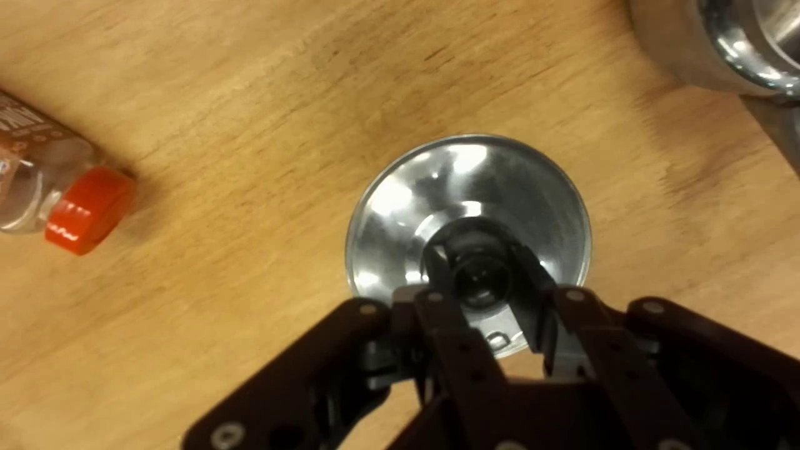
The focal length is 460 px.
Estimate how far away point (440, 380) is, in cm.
8.9
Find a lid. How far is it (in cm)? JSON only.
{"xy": [473, 175], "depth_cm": 17.0}
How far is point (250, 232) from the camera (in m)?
0.25
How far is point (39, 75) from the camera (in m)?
0.22
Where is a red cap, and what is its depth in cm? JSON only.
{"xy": [92, 207], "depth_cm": 20.4}
